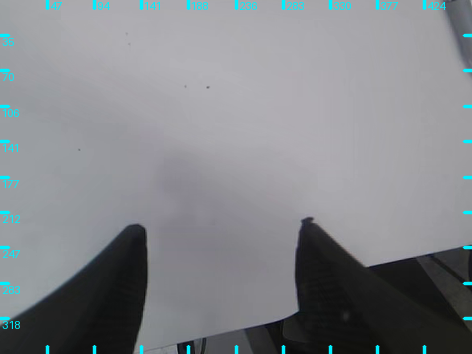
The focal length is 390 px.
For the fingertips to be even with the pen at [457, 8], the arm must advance 13.6 cm.
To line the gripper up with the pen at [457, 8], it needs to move 13.2 cm right.
